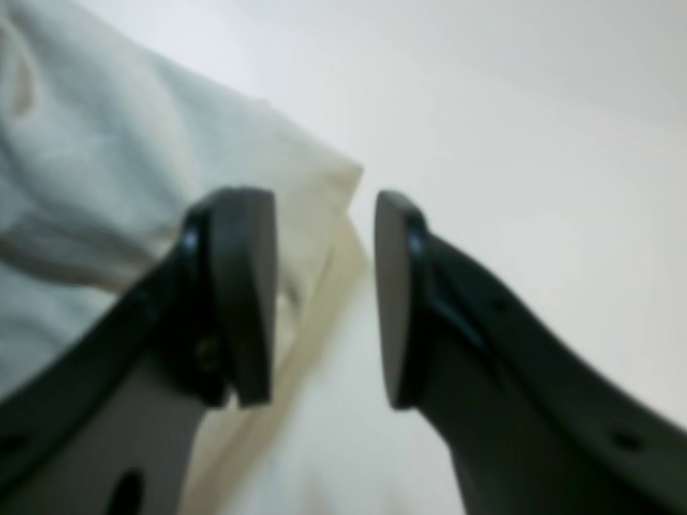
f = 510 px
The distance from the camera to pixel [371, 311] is 22.0 cm.
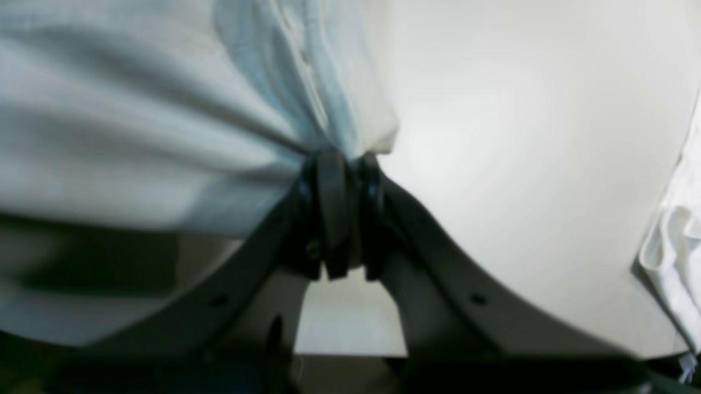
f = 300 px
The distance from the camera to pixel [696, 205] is 32.1 cm.
